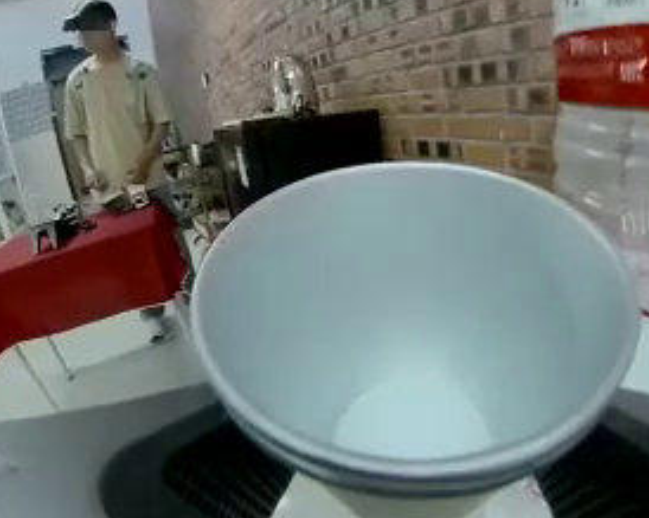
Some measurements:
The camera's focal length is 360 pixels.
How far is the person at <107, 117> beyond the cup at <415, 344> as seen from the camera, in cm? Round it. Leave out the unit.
153
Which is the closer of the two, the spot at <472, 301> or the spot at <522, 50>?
spot at <472, 301>
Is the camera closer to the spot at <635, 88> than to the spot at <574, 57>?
yes
